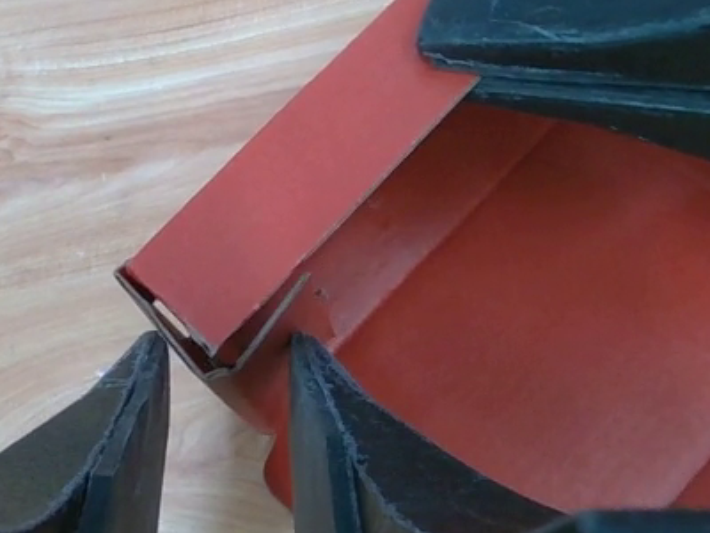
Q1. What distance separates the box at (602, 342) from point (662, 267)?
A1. Best guess: 2.5 cm.

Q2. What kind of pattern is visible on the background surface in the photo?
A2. The surface has a pale, streaked wood-grain pattern.

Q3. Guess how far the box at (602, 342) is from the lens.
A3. The box at (602, 342) sits about 19.8 cm away.

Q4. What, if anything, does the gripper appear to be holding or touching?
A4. A red cardboard object

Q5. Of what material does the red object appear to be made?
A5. It appears to be made of thin cardboard.

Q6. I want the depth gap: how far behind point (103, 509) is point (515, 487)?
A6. Estimated 12.0 cm.

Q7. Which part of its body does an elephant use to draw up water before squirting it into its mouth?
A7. Its trunk

